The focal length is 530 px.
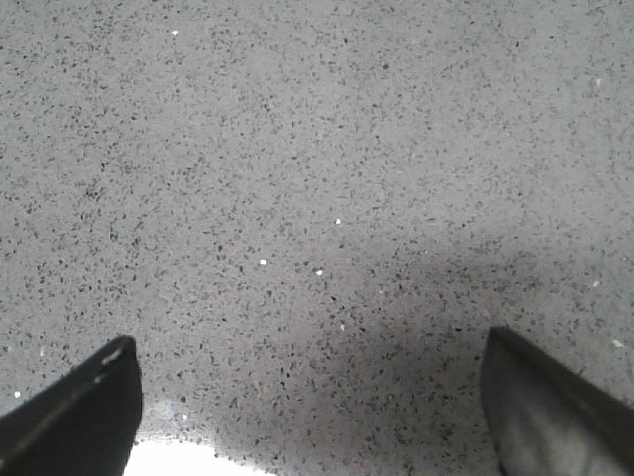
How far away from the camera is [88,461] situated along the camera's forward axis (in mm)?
86

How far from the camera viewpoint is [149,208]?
267 millimetres

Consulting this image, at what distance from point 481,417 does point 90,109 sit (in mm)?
250

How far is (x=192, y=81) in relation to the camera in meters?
0.286

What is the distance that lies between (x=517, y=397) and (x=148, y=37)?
274 mm

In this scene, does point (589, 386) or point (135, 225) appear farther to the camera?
point (135, 225)

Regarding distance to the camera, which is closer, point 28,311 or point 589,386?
point 589,386

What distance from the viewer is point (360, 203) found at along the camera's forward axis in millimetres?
268

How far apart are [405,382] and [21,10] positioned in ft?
0.956

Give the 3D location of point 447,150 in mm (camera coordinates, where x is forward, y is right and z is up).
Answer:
(276, 68, 46)

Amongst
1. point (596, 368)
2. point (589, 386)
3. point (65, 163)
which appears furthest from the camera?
point (65, 163)

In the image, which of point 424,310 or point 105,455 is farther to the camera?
point 424,310

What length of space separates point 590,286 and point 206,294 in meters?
0.185

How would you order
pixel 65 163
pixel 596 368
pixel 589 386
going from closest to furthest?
pixel 589 386, pixel 596 368, pixel 65 163

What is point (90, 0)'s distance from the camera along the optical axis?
0.299 meters

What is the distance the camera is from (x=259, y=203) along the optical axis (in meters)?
0.268

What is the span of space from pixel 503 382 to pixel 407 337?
147 millimetres

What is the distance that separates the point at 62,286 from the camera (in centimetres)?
25.7

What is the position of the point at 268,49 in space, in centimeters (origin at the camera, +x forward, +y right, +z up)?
(29.2, -2.7, 10.5)

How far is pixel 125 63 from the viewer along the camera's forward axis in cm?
28.9

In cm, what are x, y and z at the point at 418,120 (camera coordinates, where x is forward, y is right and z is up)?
(28.1, 5.4, 6.3)

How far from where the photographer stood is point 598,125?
0.281 meters

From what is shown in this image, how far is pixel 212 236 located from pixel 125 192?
5.1cm
